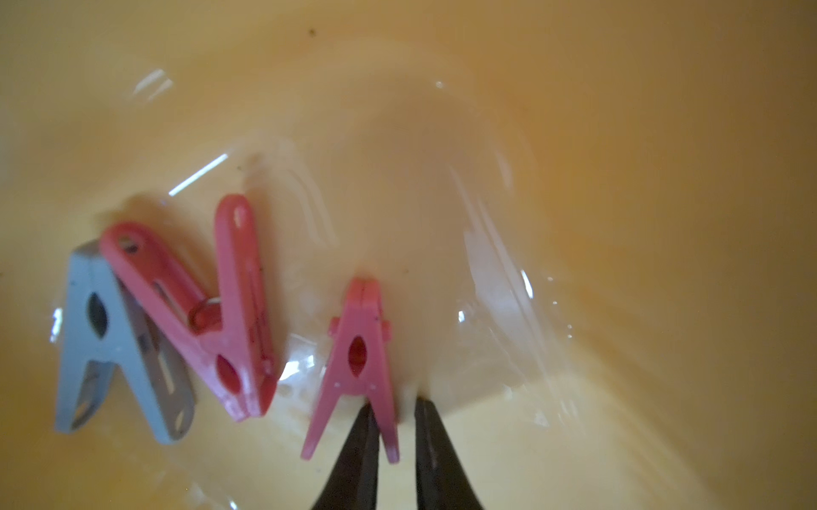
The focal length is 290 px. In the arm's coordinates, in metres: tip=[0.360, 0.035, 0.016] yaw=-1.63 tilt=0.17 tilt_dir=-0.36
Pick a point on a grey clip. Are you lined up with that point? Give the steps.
Grey clip: pixel (112, 335)
Going straight down, the gripper lands at: (401, 418)
Offset right in the picture ≈ -0.078 m
Offset up in the picture ≈ 0.035 m
Picture right, in the arm's axes = (cos(yaw), sin(yaw)) = (cos(-1.63), sin(-1.63)) = (-0.059, -0.998)
Picture up, in the arm's axes = (-sin(yaw), cos(yaw)) = (0.998, -0.059)
Move = offset right × picture right + offset up × picture up = -0.078 × (-0.059, -0.998) + 0.035 × (0.998, -0.059) = (0.040, 0.076) m
Goal = tip + move = (0.360, 0.035) + (0.040, 0.076) = (0.400, 0.111) m
Distance to move = √(0.040² + 0.076²) = 0.086 m
Lined up (within 0.02 m)? 0.086 ≥ 0.02, so no
